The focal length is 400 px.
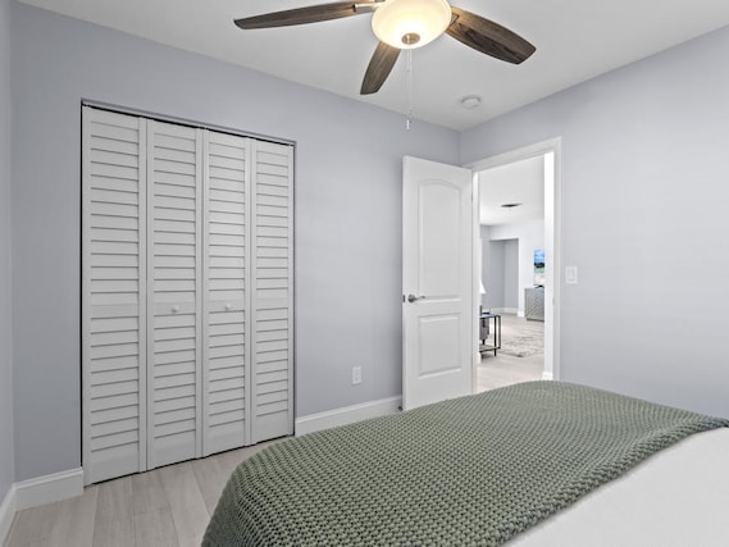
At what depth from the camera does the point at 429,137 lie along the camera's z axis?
141 inches

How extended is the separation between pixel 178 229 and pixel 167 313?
1.63ft

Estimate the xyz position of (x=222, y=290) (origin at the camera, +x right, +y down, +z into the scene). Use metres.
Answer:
(-0.90, 0.10, 2.52)

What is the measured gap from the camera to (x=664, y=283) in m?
2.45

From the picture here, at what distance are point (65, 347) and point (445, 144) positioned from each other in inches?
127

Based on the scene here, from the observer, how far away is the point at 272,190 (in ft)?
8.93

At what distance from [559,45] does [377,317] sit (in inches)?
83.8

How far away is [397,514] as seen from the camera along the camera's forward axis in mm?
887

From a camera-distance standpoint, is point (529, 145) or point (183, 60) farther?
point (529, 145)

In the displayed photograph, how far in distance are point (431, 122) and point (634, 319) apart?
2180 mm

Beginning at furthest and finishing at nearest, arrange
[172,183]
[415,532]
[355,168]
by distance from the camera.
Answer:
1. [355,168]
2. [172,183]
3. [415,532]

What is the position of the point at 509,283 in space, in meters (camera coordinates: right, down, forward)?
(4.04, 0.29, 11.53)

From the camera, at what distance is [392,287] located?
332 cm

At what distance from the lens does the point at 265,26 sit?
1522 mm

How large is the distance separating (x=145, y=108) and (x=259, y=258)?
108 centimetres

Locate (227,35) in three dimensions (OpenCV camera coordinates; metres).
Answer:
(-0.77, -1.33, 2.24)

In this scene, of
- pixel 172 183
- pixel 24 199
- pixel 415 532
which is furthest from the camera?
pixel 172 183

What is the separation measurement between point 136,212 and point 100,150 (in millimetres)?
364

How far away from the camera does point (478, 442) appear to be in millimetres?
1268

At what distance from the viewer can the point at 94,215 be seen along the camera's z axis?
2.12 m

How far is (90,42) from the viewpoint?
6.88ft

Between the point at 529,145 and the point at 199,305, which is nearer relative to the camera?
the point at 199,305

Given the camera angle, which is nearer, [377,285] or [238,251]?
[238,251]
